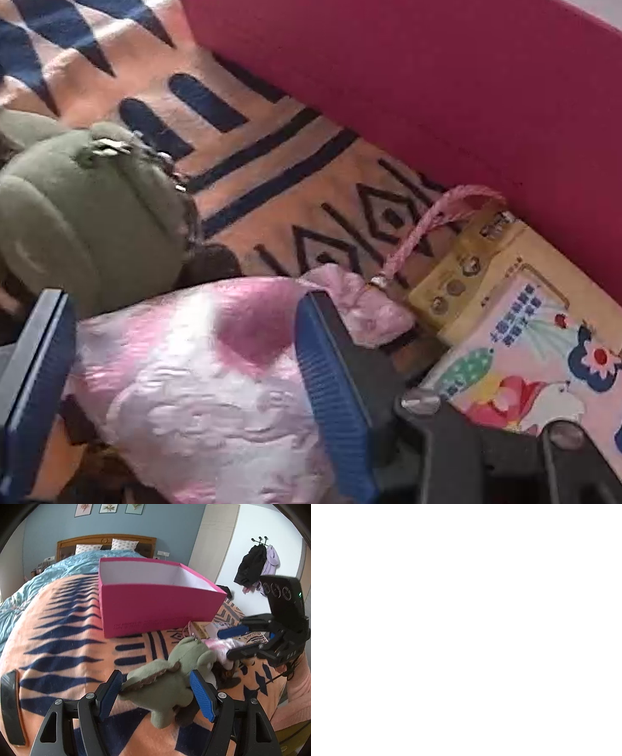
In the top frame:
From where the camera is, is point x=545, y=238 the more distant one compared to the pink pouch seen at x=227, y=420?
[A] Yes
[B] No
A
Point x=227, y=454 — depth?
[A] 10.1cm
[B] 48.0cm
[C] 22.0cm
A
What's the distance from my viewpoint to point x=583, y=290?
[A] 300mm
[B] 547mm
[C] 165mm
C
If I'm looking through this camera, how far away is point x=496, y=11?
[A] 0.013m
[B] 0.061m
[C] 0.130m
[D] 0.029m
C
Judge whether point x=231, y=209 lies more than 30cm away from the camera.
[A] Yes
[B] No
B
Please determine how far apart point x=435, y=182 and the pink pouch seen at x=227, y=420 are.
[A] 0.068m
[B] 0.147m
B
